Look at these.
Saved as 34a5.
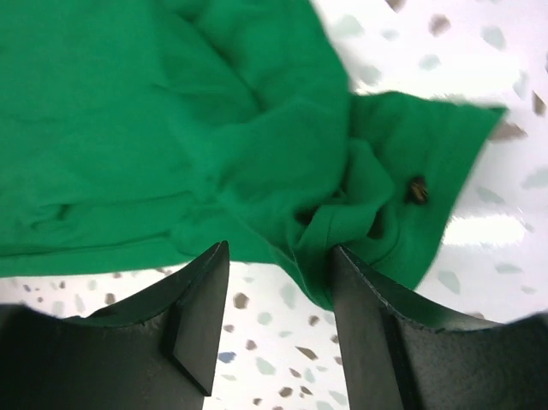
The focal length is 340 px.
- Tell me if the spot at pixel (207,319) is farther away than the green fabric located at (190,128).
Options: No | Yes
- No
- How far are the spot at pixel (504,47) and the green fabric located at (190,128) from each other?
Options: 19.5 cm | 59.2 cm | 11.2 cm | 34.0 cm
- 19.5 cm
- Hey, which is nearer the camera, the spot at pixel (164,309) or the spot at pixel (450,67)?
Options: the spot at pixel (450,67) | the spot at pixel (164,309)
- the spot at pixel (164,309)
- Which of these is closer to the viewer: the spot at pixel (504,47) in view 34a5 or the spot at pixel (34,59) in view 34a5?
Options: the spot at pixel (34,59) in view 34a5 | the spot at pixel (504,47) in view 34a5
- the spot at pixel (504,47) in view 34a5
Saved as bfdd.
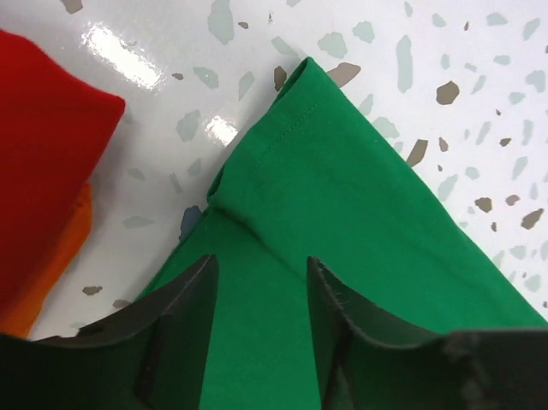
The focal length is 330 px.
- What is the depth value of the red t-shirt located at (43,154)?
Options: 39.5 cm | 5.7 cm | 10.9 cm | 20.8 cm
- 10.9 cm
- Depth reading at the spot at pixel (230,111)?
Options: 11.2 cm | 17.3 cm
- 17.3 cm
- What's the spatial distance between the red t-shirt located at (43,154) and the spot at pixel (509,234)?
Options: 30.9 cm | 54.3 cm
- 30.9 cm
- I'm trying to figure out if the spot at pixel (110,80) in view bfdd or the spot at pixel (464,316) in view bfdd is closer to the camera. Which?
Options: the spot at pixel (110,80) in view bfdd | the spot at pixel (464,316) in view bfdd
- the spot at pixel (110,80) in view bfdd
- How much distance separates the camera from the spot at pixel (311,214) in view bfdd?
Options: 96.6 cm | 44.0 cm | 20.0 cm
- 20.0 cm
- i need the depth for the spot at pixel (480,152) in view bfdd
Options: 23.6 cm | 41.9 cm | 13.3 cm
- 23.6 cm
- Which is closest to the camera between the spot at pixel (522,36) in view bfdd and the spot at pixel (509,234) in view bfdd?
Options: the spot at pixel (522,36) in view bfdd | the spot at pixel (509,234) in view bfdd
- the spot at pixel (522,36) in view bfdd
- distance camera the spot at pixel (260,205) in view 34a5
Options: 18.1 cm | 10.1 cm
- 18.1 cm
